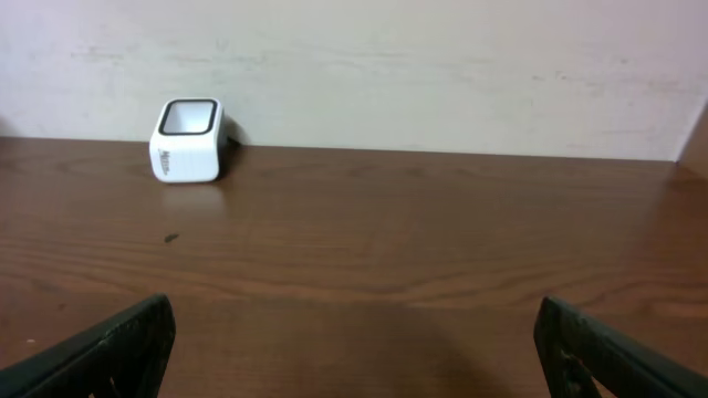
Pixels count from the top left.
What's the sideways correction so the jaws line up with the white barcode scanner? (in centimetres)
Left: 21 centimeters
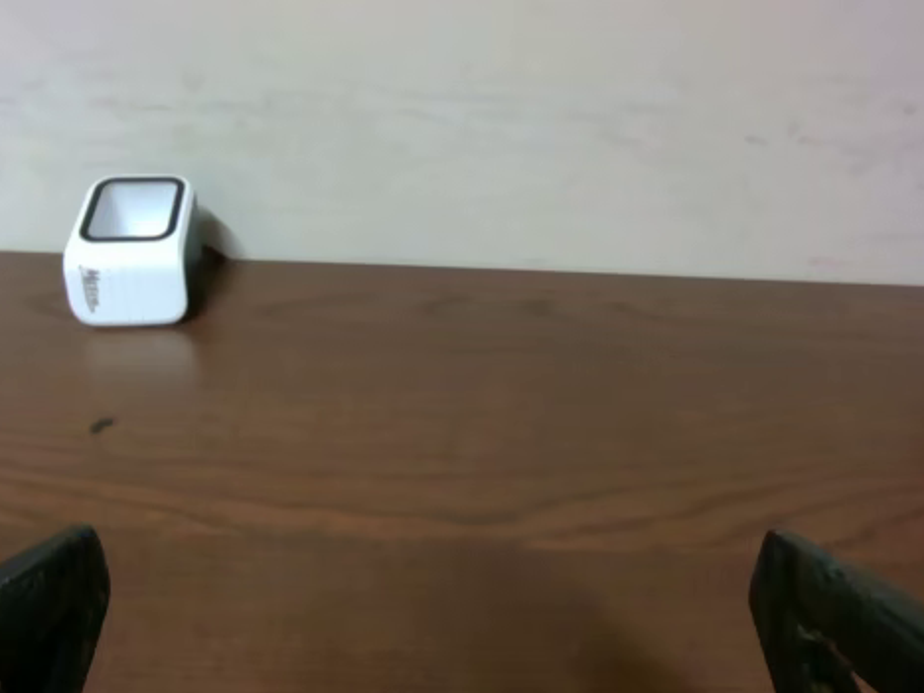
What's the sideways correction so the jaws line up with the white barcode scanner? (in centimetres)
Left: 22 centimeters
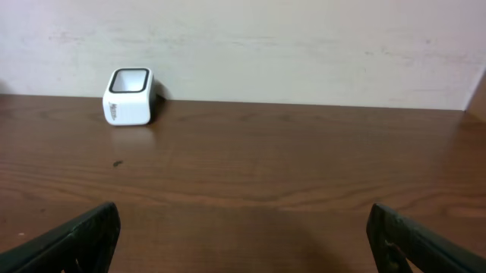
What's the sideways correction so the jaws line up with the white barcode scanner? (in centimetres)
Left: 22 centimeters
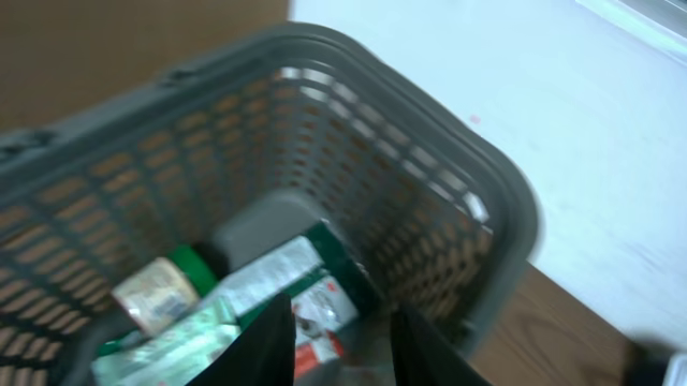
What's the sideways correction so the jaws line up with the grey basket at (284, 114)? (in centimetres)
Left: 7 centimeters
